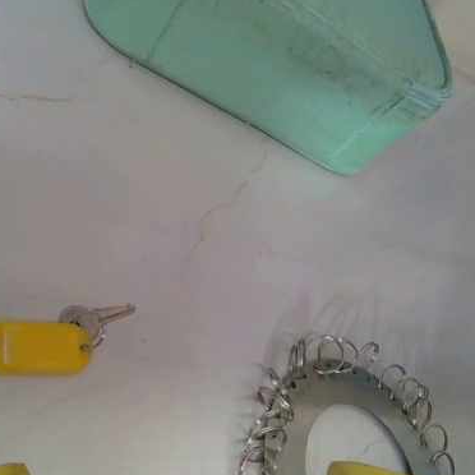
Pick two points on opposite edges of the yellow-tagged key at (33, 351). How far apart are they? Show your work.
Real size ≈ 2.1 cm
Endpoints: (33, 322), (33, 373)
Apparent size = 373 - 322 = 51 px
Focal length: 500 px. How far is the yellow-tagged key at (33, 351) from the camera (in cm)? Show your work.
Depth = focal length * real size / apparent size = 500 * 2.1 / 51 = 20.6 cm
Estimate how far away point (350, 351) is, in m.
0.318
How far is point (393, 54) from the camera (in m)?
0.322
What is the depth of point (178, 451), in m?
0.226
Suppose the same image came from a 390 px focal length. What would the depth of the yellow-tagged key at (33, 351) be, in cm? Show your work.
Depth = focal length * real size / apparent size = 390 * 2.1 / 51 = 16.1 cm
